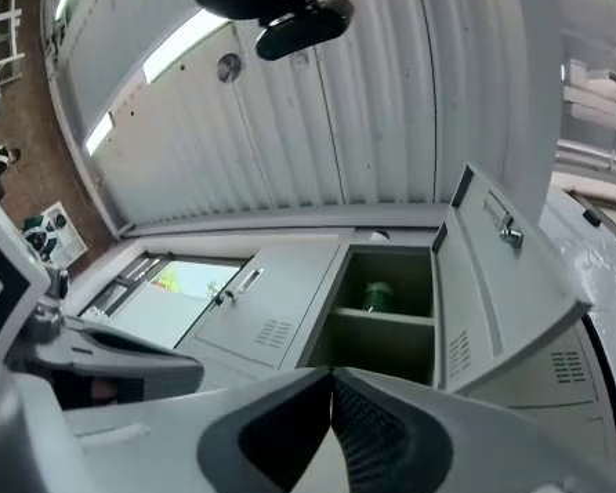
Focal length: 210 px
Of the spot at pixel (493,223) and the spot at pixel (203,274), which is a longer way from the camera?
=> The spot at pixel (203,274)
For the spot at pixel (264,223) and the spot at pixel (464,217), how much farther from the camera is the first?
=> Around 159 cm
Can you tell how far the spot at pixel (381,83) is from the camera?
=> Around 113 cm
I want the one farther from the camera, the spot at pixel (177,229) or the spot at pixel (361,120).
=> The spot at pixel (177,229)
